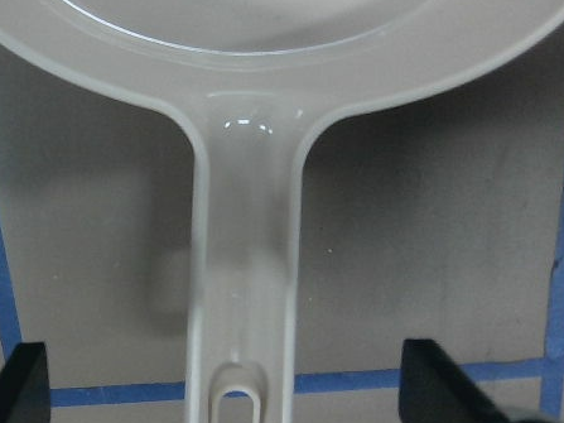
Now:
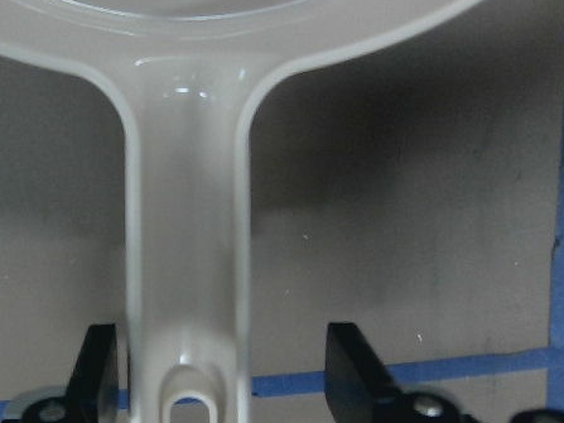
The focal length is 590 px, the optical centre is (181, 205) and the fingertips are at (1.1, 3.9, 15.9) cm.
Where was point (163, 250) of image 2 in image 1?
[218, 261]
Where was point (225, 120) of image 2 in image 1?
[283, 152]
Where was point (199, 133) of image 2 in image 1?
[259, 162]
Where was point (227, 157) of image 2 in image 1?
[284, 186]
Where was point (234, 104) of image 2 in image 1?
[291, 138]
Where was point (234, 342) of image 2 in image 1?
[280, 345]
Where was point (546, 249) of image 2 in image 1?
[546, 270]
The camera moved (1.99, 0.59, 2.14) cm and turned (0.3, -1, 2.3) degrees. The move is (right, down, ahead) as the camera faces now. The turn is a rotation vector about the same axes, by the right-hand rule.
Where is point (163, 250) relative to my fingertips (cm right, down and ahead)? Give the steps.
Same point in image 1: (218, 261)
Lens distortion: small
Corrected for the turn = (218, 261) rotated by (-0.3, 1, -2.3) degrees = (231, 262)
Shift in x = 231 - 163 = 68 px
Pixels from centre = 231 - 181 = 50 px
Depth = (focal length * move right - pixels from centre * move ahead) / shift = (590 * 1.99 - 50 * 2.14) / 68 = (1174.1 - 107) / 68 = 1067.1 / 68 = 15.7 cm
Right of the camera = (x - centre x) * depth / focal length = (163 - 181) * 15.7 / 590 = -0.5 cm
Down from the camera = (y - centre y) * depth / focal length = (250 - 205) * 15.7 / 590 = 1.2 cm
From the fingertips = (right, down, depth) - fingertips = (-0.5, 1.2, 15.7) - (1.1, 3.9, 15.9) = (-1.6, -2.7, -0.2) cm
Is that point where the fingertips would close? no
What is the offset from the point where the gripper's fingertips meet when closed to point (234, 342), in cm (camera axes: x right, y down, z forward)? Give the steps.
Same point in image 1: (280, 345)
Lens distortion: small
Corrected for the turn = (280, 345) rotated by (-0.3, 1, -2.3) degrees = (296, 344)
Shift in x = 296 - 234 = 62 px
Pixels from centre = 296 - 181 = 115 px
Depth = (focal length * move right - pixels from centre * move ahead) / shift = (590 * 1.99 - 115 * 2.14) / 62 = (1174.1 - 246.1) / 62 = 928 / 62 = 15.0 cm
Right of the camera = (x - centre x) * depth / focal length = (234 - 181) * 15.0 / 590 = 1.3 cm
Down from the camera = (y - centre y) * depth / focal length = (342 - 205) * 15.0 / 590 = 3.5 cm
From the fingertips = (right, down, depth) - fingertips = (1.3, 3.5, 15.0) - (1.1, 3.9, 15.9) = (0.2, -0.4, -0.9) cm
Is that point where the fingertips would close? yes
